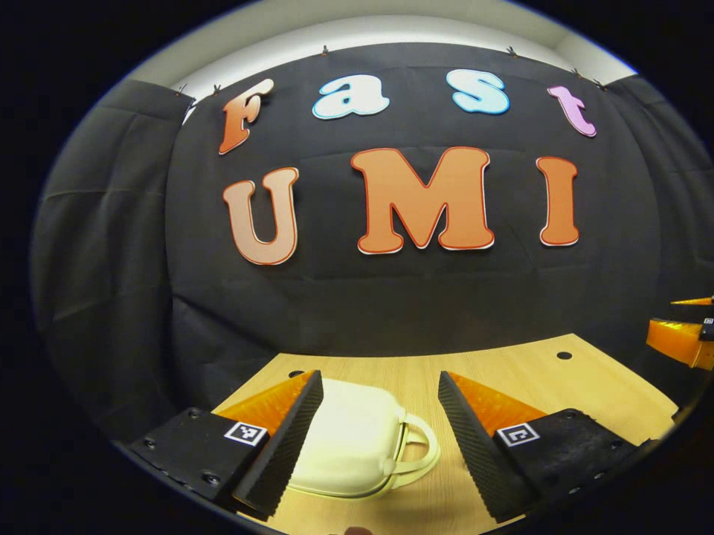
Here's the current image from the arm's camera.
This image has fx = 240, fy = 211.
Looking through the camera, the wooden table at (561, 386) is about 35.0 cm away.
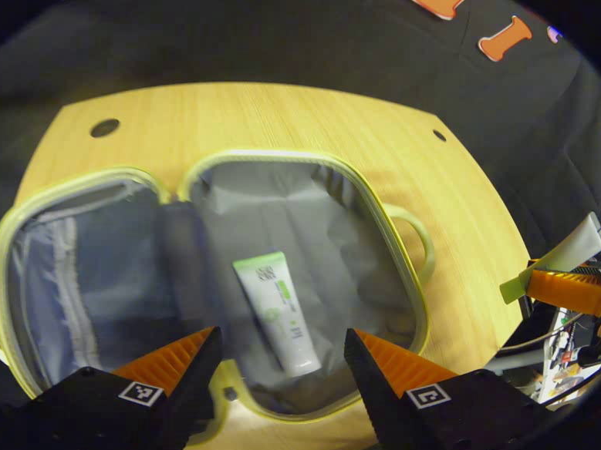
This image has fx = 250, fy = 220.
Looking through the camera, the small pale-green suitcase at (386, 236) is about 27.1 cm away.
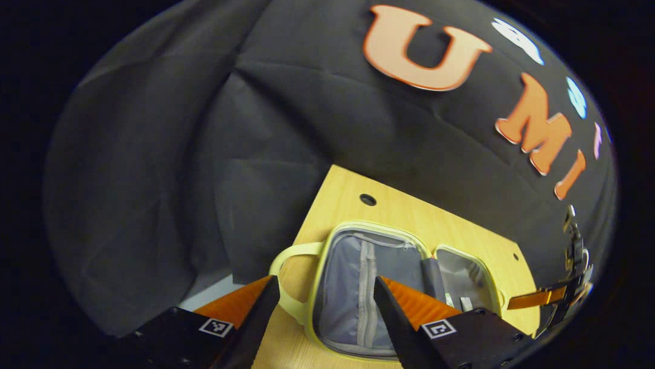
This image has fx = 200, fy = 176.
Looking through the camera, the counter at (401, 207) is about 59.3 cm away.
